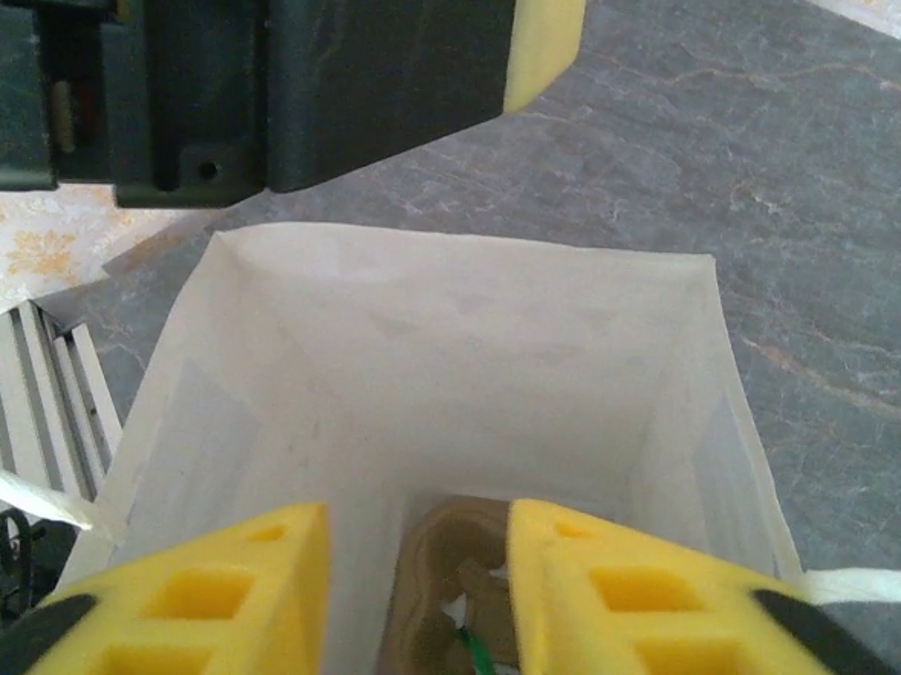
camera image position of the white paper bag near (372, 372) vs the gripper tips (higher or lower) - Higher.
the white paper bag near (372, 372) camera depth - 0.200 meters.
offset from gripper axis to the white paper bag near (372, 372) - 0.015 meters left, 0.036 meters down.
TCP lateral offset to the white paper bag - 0.015 meters left.
